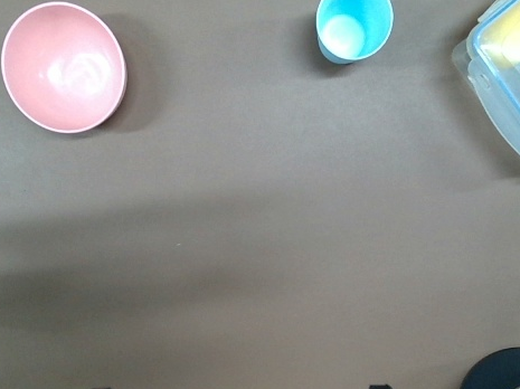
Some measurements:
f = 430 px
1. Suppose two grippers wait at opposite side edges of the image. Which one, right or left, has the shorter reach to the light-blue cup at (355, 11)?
right
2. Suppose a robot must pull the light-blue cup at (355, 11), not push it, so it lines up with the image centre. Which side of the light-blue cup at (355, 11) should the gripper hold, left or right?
left
